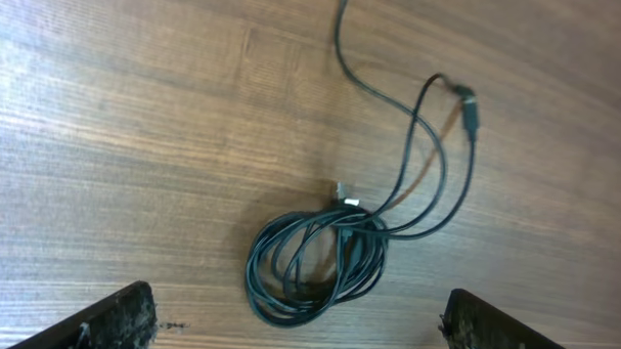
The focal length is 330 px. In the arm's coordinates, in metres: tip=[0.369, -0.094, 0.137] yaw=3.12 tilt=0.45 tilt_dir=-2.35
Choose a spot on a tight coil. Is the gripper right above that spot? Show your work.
Tight coil: at (314, 260)
Going straight down, the gripper lands at: (236, 205)
Error right in the image ≈ 0.061 m
Error up in the image ≈ -0.049 m
Image right, in the arm's axes = (cos(yaw), sin(yaw)) = (cos(3.12), sin(3.12)) = (-1.000, 0.022)
Image up, in the arm's axes = (-sin(yaw), cos(yaw)) = (-0.022, -1.000)
Move = error right · image right + error up · image up = 0.061 · (-1.000, 0.022) + (-0.049) · (-0.022, -1.000) = (-0.060, 0.050) m
New position = tip + move = (0.369, -0.094) + (-0.060, 0.050) = (0.309, -0.044) m
Length of the move = √((-0.060)² + 0.050²) = 0.078 m
Lined up (within 0.02 m)? 0.078 ≥ 0.02, so no
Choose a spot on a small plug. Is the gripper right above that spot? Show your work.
Small plug: at (469, 107)
Going straight down, the gripper lands at: (236, 205)
Error right in the image ≈ 0.196 m
Error up in the image ≈ 0.075 m
Image right, in the arm's axes = (cos(yaw), sin(yaw)) = (cos(3.12), sin(3.12)) = (-1.000, 0.022)
Image up, in the arm's axes = (-sin(yaw), cos(yaw)) = (-0.022, -1.000)
Move = error right · image right + error up · image up = 0.196 · (-1.000, 0.022) + 0.075 · (-0.022, -1.000) = (-0.198, -0.071) m
New position = tip + move = (0.369, -0.094) + (-0.198, -0.071) = (0.171, -0.165) m
Length of the move = √((-0.198)² + (-0.071)²) = 0.210 m
Lined up (within 0.02 m)? 0.210 ≥ 0.02, so no
